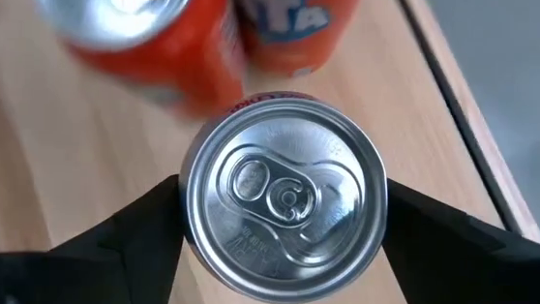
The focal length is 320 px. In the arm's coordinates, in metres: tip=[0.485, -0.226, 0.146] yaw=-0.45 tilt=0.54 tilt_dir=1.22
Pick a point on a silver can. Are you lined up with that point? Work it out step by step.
Silver can: pixel (285, 188)
Going straight down, the gripper lands at: (286, 188)
Error right in the picture ≈ -0.001 m
Error up in the picture ≈ 0.000 m
Picture right, in the arm's axes = (cos(yaw), sin(yaw)) = (cos(-0.45), sin(-0.45)) = (0.900, -0.435)
Picture up, in the arm's axes = (-sin(yaw), cos(yaw)) = (0.435, 0.900)
Move = error right × picture right + error up × picture up = -0.001 × (0.900, -0.435) + 0.000 × (0.435, 0.900) = (-0.001, 0.000) m
Goal = tip + move = (0.485, -0.226) + (-0.001, 0.000) = (0.484, -0.226) m
Length of the move = √((-0.001)² + 0.000²) = 0.001 m
Lined up (within 0.02 m)? 0.001 < 0.02, so yes
